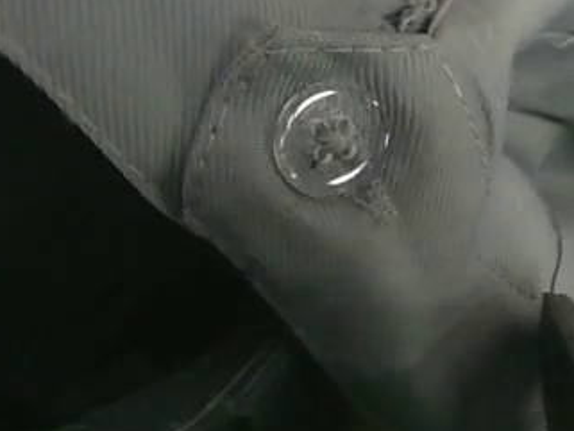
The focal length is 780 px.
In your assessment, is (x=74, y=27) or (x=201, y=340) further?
(x=201, y=340)

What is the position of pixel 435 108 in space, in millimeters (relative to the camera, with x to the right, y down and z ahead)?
(21, -15, 107)

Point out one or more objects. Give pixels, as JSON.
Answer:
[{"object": "clear button", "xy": [328, 135]}]

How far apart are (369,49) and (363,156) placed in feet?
0.047

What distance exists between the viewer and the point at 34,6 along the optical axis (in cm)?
9.6

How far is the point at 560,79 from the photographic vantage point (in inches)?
7.94

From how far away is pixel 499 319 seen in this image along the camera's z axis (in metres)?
0.125

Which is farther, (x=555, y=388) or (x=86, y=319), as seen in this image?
(x=86, y=319)

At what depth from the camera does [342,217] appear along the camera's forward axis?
0.107 m

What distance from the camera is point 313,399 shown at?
129 mm

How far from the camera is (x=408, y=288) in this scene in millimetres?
114

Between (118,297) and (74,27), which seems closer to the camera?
(74,27)

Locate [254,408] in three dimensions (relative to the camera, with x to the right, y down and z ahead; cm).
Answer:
(-0.3, 2.3, 9.6)

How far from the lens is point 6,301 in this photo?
0.455 ft

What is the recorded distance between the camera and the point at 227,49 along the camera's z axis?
4.03 inches

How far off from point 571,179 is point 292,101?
0.152 metres
